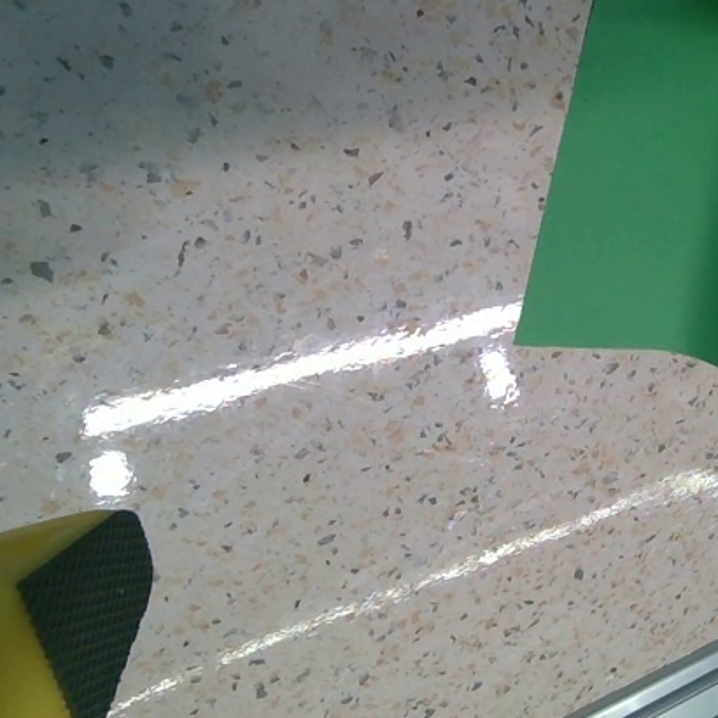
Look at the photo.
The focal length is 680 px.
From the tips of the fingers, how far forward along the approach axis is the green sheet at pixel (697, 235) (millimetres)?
Roughly 113 mm.
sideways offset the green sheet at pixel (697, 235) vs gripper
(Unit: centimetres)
I'd say 6.3 cm to the right.
